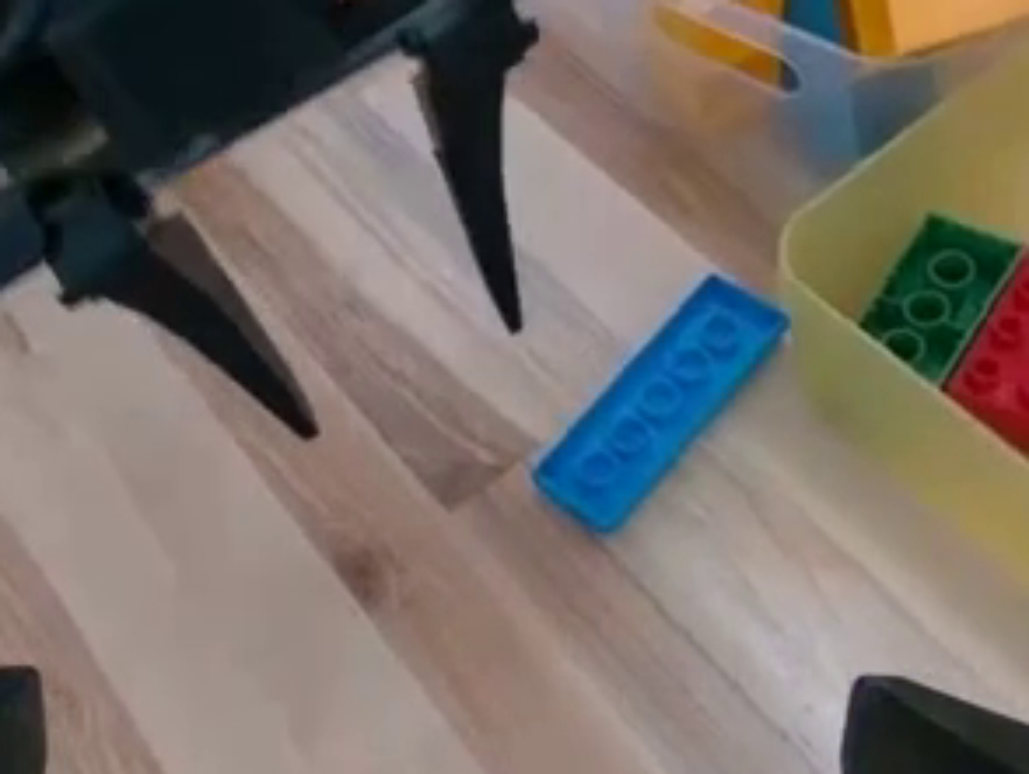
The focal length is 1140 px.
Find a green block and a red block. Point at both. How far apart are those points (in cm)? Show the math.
Green block: pixel (946, 278), depth ≈ 36.5 cm
Red block: pixel (1023, 365), depth ≈ 34.1 cm
Gap across the image ≈ 3.3 cm
Depth gap = 36.5 - 34.1 = 2.4 cm
Total distance = sqrt(gap across the image^2 + depth gap^2) = sqrt(3.3^2 + 2.4^2) = 4.1 cm
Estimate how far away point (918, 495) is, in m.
0.356
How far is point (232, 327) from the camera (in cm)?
30.3
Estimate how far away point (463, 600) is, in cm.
38.4
